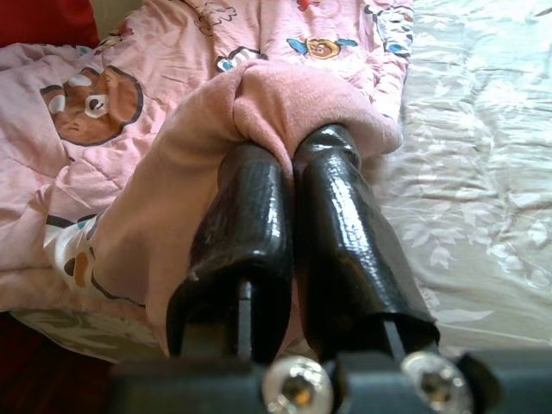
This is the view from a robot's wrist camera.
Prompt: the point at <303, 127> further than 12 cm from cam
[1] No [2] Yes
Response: [1]

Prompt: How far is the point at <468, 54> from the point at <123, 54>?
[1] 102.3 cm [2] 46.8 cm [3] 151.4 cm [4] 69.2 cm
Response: [4]

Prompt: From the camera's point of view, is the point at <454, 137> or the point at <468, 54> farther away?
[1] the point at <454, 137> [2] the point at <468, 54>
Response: [2]

